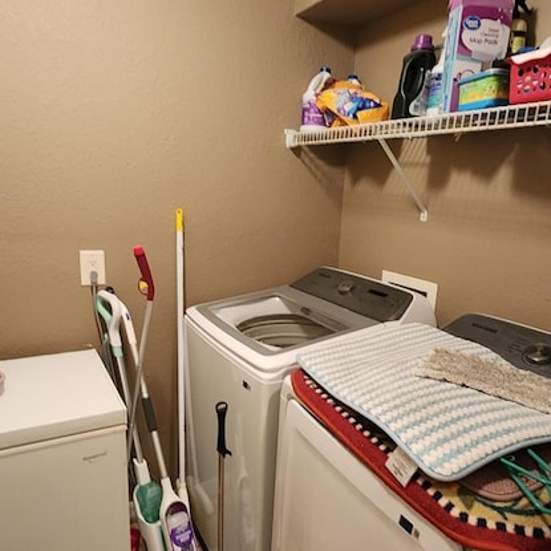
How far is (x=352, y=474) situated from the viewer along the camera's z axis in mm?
860

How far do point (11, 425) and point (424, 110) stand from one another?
143 centimetres

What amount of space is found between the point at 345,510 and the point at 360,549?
7 centimetres

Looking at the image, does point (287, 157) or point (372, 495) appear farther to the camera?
point (287, 157)

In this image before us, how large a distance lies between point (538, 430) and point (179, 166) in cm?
141

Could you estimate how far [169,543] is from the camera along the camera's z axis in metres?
1.42

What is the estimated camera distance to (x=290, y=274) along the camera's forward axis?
2034 millimetres

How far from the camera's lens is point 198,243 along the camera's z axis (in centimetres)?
180

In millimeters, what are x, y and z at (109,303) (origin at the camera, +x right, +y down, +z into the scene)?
(-565, 99, 1553)

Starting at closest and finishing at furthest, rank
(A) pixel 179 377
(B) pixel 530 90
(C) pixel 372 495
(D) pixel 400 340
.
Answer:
(C) pixel 372 495 < (B) pixel 530 90 < (D) pixel 400 340 < (A) pixel 179 377

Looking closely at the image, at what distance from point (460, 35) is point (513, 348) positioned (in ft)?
2.69

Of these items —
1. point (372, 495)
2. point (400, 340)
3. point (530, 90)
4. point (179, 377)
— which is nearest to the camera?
point (372, 495)

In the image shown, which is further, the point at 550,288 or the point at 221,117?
the point at 221,117

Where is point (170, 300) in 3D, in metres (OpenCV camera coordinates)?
(-0.41, 0.10, 1.79)

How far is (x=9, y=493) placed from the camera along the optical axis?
3.76ft

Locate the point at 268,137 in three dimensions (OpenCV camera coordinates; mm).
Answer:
(-26, -546, 1871)

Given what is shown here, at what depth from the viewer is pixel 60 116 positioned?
151cm

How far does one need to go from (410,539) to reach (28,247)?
4.63ft

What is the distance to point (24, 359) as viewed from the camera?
1529mm

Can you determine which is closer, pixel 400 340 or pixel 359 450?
pixel 359 450

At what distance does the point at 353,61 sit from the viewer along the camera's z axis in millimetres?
1996

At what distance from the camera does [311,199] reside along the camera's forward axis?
2.01 metres

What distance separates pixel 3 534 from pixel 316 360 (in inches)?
37.1
